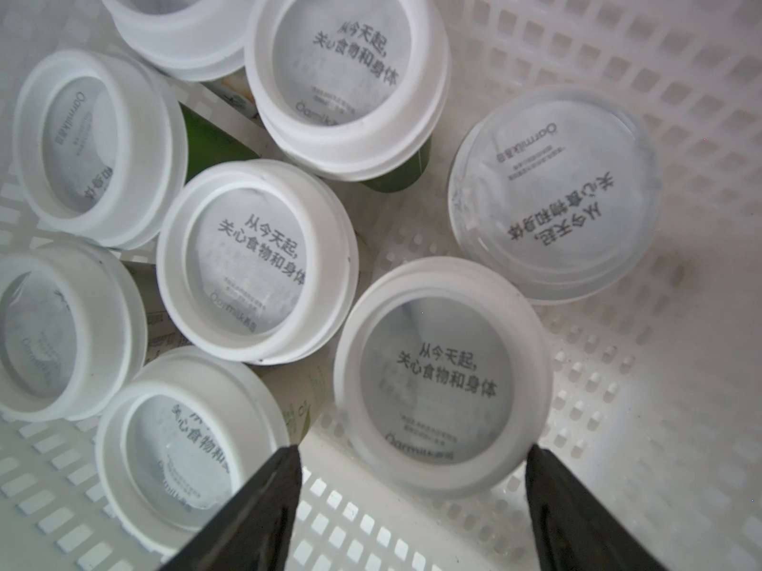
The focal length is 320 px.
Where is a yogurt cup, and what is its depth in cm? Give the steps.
Location: (348, 64)
Opposite edges: (255, 95), (446, 95)
Apparent span = 446 - 255 = 191 px
True span ≈ 6.4 cm
Distance from the camera = focal length × true span / apparent span = 320 × 6.4 / 191 = 10.7 cm
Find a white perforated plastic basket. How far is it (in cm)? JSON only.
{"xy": [704, 425], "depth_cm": 13.1}
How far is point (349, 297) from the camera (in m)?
0.114
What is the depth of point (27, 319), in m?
0.137
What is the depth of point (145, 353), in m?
0.134
